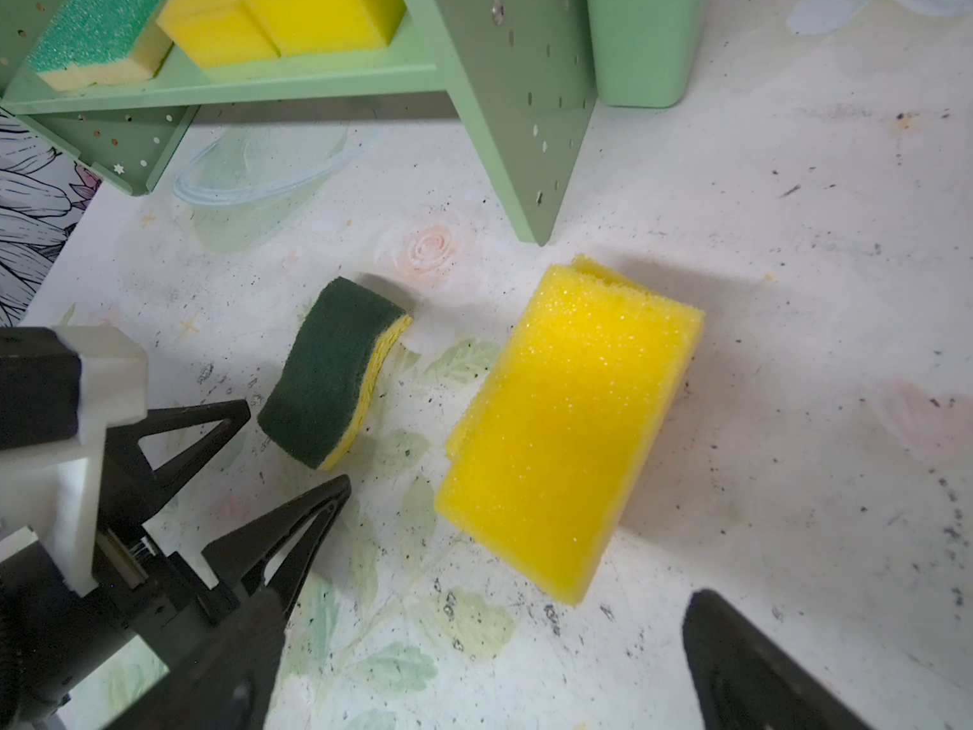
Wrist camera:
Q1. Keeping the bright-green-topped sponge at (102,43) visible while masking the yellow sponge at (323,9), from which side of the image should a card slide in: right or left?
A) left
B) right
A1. B) right

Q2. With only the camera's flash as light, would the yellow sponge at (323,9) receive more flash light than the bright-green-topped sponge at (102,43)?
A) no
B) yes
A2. B) yes

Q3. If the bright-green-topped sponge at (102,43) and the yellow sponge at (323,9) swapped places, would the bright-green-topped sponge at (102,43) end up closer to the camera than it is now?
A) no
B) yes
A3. B) yes

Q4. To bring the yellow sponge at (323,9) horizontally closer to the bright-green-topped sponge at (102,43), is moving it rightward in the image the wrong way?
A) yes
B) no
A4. A) yes

